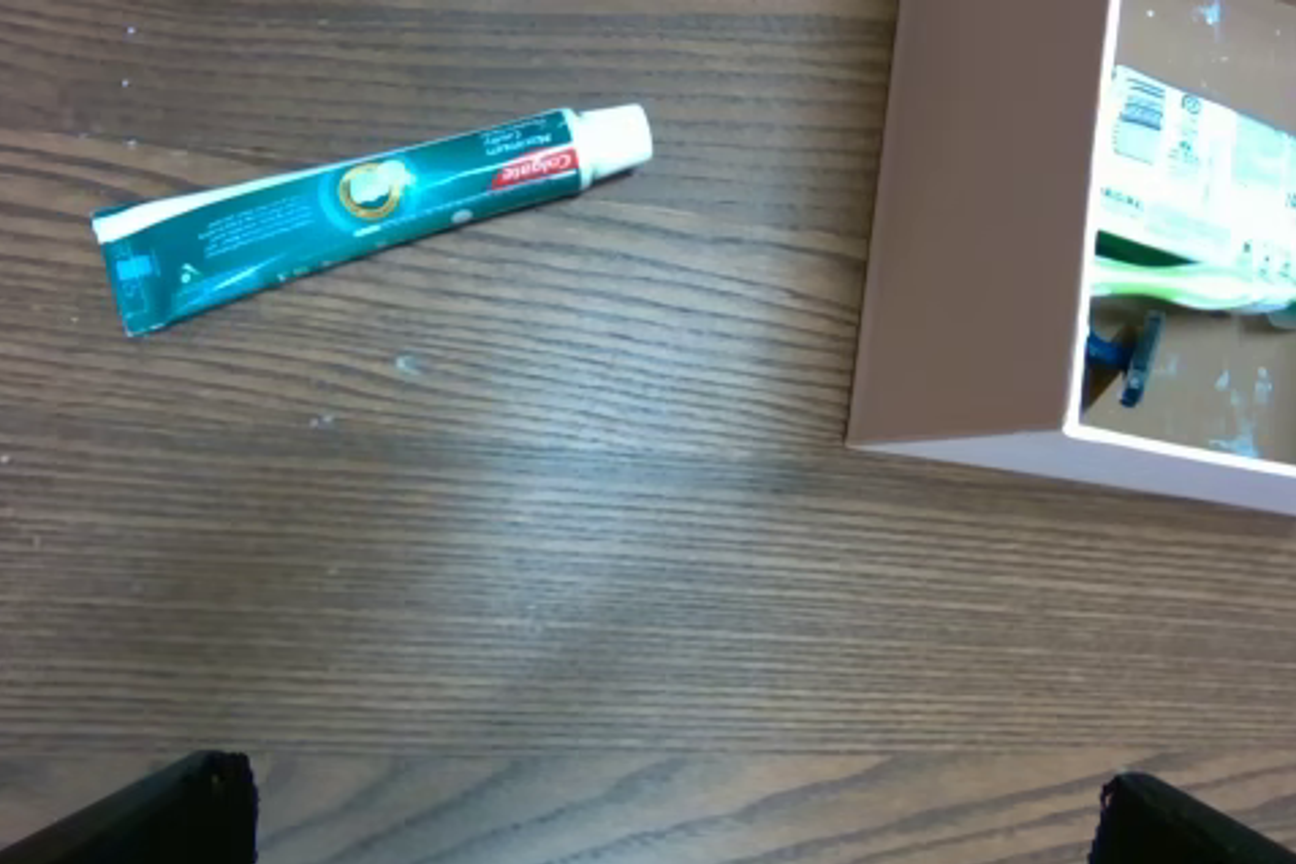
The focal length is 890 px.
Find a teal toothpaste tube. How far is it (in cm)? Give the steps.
Position in the image: (205, 245)
Opposite edges: (110, 276), (635, 106)
Span in pixels = sqrt((635 - 110)^2 + (276 - 106)^2) = 552 px
Real span: about 14.4 cm
Depth = focal length * real span / span in pixels = 890 * 14.4 / 552 = 23.2 cm
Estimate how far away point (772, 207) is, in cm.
27.3
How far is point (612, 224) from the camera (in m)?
0.26
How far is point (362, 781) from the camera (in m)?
0.25
